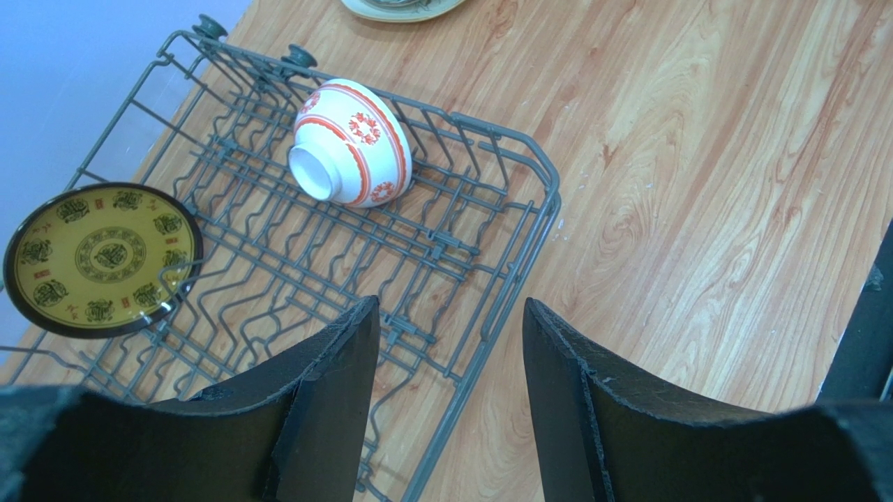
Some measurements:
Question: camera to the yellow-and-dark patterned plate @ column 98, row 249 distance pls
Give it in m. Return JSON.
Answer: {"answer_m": 0.406}

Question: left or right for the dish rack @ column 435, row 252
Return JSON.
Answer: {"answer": "left"}

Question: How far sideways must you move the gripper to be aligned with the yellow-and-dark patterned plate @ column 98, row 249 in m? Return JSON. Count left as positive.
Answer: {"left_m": 0.323}

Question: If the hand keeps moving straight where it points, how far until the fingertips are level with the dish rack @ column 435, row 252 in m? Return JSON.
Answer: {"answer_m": 0.178}

